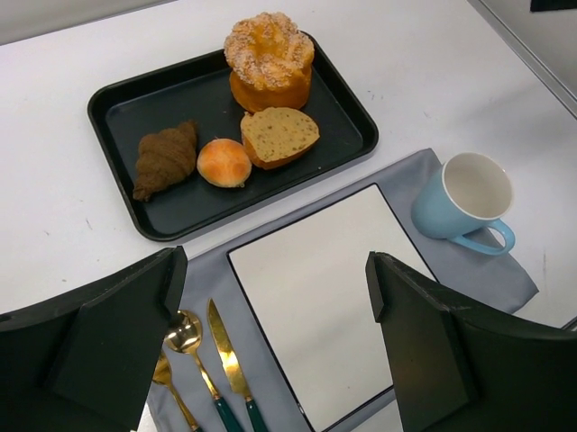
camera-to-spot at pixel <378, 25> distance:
0.594 metres
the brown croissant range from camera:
0.414 metres
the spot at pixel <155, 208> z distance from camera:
0.435 metres
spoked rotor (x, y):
spoked rotor not visible
